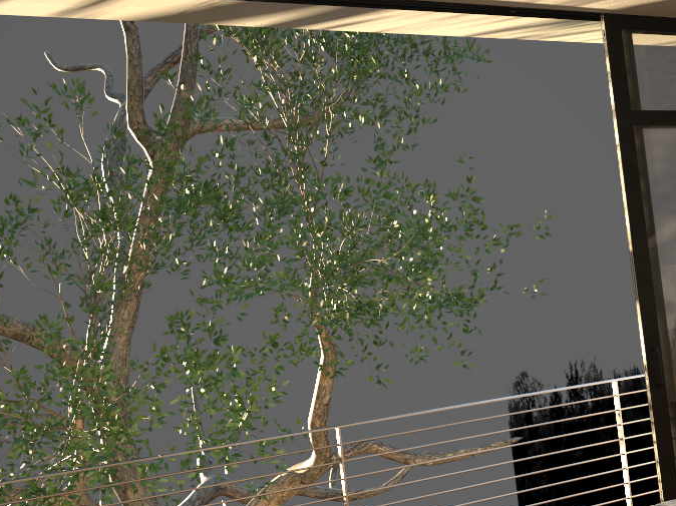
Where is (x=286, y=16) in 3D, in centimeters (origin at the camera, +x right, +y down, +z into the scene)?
(-21, -100, 385)

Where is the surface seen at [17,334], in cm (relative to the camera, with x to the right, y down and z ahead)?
(-380, 98, 1128)

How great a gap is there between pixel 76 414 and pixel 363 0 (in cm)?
445

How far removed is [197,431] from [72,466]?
106 centimetres

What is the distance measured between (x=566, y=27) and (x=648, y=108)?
24.8 inches

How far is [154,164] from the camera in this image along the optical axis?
7311 mm

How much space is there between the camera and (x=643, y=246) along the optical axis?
12.2ft

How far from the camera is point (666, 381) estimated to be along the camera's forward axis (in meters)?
3.70

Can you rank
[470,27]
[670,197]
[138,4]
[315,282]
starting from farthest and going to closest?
[315,282], [470,27], [670,197], [138,4]

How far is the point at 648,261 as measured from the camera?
12.2ft

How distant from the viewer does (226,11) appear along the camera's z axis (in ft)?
12.2

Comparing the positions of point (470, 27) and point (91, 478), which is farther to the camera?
point (91, 478)

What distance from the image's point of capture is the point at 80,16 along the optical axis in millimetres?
3839

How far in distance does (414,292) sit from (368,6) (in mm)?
4934

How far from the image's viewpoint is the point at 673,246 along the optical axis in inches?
149

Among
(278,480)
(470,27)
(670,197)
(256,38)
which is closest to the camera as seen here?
(670,197)

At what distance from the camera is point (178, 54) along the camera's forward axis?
47.1 feet

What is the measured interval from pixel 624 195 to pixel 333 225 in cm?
440

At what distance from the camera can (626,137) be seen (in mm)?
3763

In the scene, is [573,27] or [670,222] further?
[573,27]

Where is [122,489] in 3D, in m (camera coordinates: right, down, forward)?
(-2.72, 3.03, 11.74)

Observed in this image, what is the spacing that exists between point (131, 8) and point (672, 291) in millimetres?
2530

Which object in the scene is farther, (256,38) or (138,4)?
(256,38)
